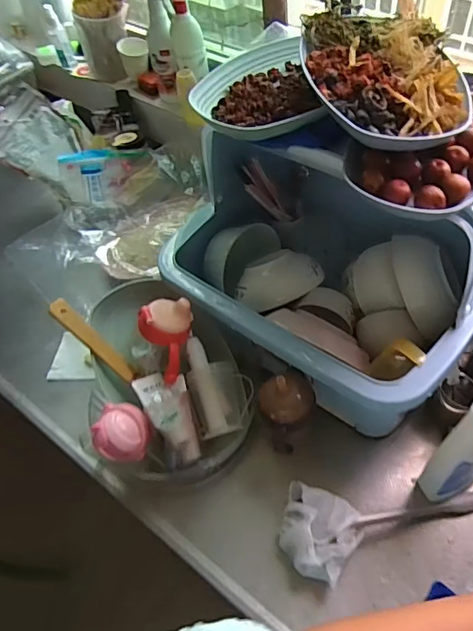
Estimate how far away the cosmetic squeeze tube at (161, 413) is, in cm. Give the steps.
Opposite edges: (153, 373), (197, 460)
Real size ≈ 13.4 cm
Size in the image = √((197 - 153)² + (460 - 373)²) = 97 px
Focal length ≈ 460 px
Distance from the camera = focal length × real size / size in the image = 460 × 13.4 / 97 = 63.5 cm
